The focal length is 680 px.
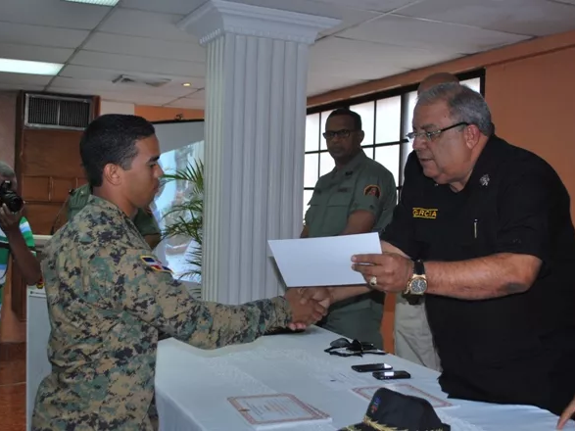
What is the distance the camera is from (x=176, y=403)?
5.86ft

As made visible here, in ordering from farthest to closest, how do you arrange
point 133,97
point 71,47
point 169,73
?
point 133,97 → point 169,73 → point 71,47

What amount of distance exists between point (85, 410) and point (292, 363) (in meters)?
0.81

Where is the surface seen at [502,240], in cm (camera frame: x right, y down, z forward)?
(54, 6, 172)

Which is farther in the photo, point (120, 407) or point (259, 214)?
point (259, 214)

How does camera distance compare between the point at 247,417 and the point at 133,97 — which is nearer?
the point at 247,417

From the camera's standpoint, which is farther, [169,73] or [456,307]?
[169,73]

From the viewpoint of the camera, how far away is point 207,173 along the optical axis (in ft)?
12.9

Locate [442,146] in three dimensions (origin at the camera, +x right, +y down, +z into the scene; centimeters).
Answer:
(43, -19, 187)

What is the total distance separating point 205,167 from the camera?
157 inches

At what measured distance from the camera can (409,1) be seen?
11.5 feet

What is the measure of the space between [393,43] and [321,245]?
9.68 ft

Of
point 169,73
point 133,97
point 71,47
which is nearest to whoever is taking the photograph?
point 71,47

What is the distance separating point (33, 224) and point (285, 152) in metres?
4.22

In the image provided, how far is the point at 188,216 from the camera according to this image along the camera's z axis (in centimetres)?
611

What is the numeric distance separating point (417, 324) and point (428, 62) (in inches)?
93.2

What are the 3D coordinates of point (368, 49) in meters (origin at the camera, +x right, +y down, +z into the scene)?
(0.56, -1.14, 4.68)

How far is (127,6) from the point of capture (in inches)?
149

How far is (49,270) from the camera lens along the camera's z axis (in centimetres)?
163

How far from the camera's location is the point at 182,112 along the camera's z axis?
7.98 m

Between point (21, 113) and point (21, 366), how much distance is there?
101 inches

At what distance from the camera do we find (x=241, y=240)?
3827 mm

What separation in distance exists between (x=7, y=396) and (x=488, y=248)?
413 cm
